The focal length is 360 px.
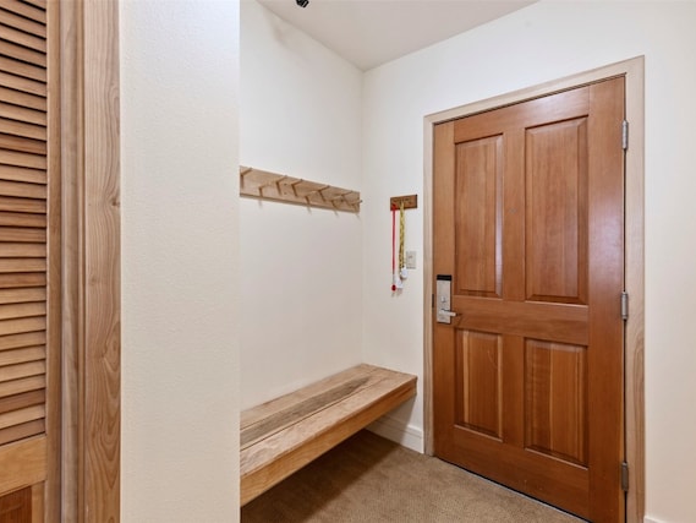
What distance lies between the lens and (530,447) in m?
1.95

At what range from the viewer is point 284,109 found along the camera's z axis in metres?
2.08

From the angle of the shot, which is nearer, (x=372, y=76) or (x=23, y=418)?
(x=23, y=418)

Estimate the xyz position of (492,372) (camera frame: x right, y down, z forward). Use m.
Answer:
(0.81, 0.63, 2.07)

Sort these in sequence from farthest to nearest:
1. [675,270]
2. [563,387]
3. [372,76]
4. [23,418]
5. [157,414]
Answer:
[372,76] → [563,387] → [675,270] → [157,414] → [23,418]

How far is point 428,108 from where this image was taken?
90.4 inches

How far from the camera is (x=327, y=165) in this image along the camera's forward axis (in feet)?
7.75

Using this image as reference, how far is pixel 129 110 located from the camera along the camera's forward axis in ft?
2.78

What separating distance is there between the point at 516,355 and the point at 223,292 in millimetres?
1629

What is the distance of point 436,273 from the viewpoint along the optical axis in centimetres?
228

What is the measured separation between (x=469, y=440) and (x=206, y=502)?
162cm

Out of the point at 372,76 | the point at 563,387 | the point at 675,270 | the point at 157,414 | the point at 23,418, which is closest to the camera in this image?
the point at 23,418

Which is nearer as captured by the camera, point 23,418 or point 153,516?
point 23,418

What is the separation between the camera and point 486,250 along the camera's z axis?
6.83 feet

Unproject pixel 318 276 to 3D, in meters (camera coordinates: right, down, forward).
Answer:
(-0.19, 0.09, 2.31)

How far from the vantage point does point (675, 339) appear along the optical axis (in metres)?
1.57

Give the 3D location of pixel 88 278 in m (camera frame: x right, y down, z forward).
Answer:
(-0.56, 0.04, 0.77)

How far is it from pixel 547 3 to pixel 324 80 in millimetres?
1260

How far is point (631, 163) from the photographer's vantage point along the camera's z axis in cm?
165

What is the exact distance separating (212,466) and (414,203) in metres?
1.82

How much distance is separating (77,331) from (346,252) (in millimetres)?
1841

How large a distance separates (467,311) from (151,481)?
1746 millimetres

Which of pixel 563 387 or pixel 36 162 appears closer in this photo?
pixel 36 162
